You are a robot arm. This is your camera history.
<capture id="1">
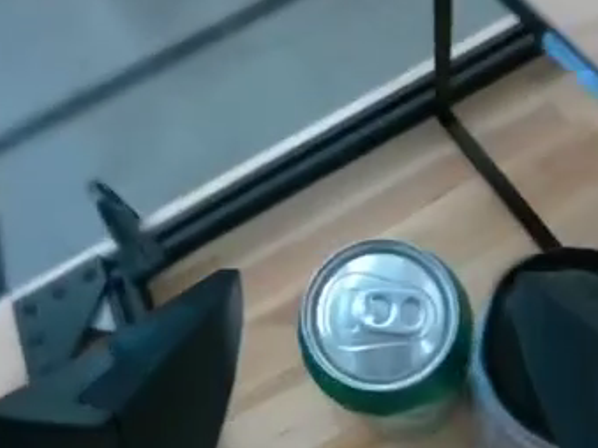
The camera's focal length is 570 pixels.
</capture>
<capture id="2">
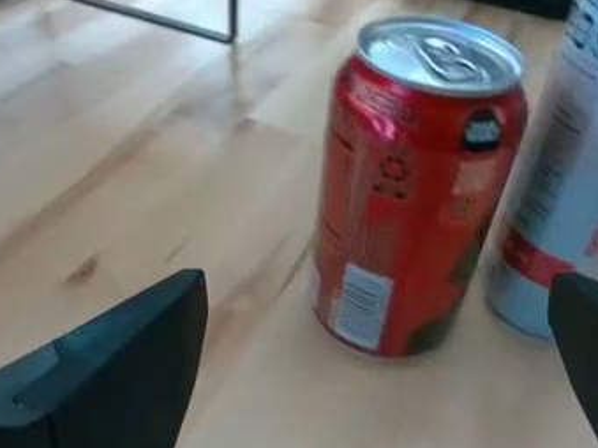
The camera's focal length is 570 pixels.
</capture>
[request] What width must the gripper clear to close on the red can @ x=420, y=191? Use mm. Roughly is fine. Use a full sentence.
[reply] The red can @ x=420, y=191 has a width of 59 mm.
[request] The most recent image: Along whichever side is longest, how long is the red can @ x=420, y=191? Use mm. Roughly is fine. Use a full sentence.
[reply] Measured along its longest side, the red can @ x=420, y=191 is about 127 mm.
